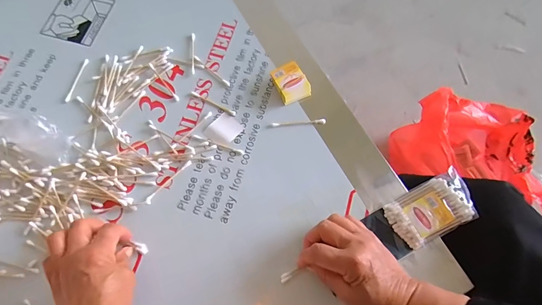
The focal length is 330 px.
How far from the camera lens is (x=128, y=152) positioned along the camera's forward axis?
17.13 inches

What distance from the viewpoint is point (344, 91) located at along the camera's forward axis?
968 millimetres

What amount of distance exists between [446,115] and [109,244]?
62.4cm

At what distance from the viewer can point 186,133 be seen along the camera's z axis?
1.483 feet

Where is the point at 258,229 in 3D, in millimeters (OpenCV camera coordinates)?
(-16, 95, 410)

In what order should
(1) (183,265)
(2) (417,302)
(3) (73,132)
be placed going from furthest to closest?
(3) (73,132)
(1) (183,265)
(2) (417,302)

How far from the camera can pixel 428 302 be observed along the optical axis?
12.44 inches

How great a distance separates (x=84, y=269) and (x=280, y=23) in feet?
3.016

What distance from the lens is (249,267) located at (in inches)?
15.89

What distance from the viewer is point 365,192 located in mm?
421

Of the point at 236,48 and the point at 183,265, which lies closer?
the point at 183,265

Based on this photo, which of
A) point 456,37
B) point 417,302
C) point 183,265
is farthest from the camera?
point 456,37

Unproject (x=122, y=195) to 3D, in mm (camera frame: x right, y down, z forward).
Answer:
(-189, 54, 419)

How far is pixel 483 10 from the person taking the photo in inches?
43.11

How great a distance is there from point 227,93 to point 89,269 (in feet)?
0.901

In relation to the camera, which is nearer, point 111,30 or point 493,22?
point 111,30

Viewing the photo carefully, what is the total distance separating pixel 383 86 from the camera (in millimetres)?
980

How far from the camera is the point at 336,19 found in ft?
3.491

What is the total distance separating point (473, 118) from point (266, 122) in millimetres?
513

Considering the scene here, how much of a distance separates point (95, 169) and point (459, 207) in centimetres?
44.6

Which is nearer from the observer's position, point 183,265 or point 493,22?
point 183,265

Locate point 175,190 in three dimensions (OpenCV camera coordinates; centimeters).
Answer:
(-12.3, 4.9, 42.6)

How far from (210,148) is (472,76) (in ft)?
3.016
